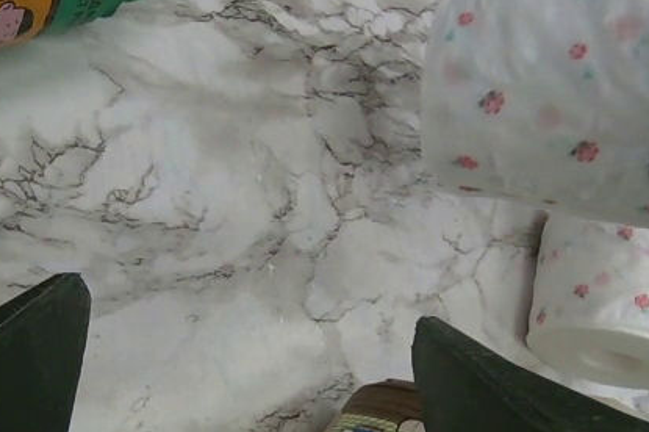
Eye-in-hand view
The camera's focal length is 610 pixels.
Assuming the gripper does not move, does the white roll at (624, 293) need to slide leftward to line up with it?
yes
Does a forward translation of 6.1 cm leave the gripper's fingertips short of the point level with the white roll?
yes
